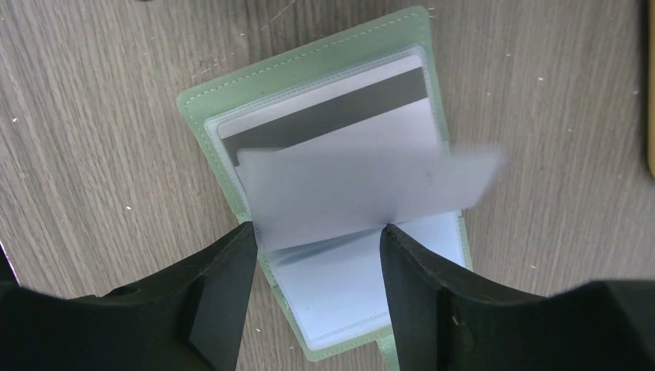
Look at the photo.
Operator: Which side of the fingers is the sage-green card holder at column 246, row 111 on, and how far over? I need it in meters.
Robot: 0.027 meters left.
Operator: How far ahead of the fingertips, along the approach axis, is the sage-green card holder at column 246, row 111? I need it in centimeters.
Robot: Approximately 2.7 centimeters.
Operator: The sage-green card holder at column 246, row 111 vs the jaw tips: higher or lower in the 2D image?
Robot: Higher.
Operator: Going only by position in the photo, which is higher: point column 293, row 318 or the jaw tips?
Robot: The jaw tips.
